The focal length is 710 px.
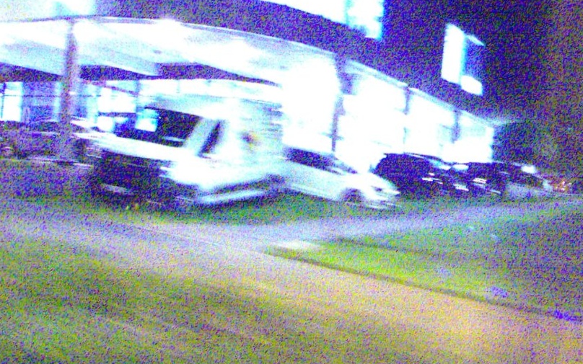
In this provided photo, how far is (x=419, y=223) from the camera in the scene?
17.5 meters

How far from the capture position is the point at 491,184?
3068 centimetres

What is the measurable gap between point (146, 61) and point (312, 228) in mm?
21771

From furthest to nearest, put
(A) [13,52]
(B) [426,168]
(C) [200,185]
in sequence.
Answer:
(A) [13,52] > (B) [426,168] > (C) [200,185]

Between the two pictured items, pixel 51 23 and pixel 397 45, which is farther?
pixel 397 45

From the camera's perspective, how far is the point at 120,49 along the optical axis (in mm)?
32536

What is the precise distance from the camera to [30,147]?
2776 centimetres

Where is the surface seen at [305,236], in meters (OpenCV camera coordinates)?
(0.29, 0.97, 13.23)

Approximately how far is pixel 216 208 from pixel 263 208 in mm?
1339

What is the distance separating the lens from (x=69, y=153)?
2477cm

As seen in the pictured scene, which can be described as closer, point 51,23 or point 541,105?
point 51,23

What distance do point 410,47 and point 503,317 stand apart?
23.4 meters

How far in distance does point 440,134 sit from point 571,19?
4835 cm

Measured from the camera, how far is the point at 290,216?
658 inches

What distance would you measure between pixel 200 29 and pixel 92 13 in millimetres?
3206

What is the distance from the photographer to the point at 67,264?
285 inches

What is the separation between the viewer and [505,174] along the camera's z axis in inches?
1209

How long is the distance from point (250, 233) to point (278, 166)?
211 inches

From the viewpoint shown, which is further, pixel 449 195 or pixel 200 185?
pixel 449 195

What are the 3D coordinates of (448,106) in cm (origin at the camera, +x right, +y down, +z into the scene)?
(770, -362, 3439)

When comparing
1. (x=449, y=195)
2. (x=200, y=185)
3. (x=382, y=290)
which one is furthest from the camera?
(x=449, y=195)

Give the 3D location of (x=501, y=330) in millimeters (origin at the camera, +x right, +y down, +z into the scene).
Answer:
(2054, 1409, 6725)

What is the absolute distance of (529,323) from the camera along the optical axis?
724 cm
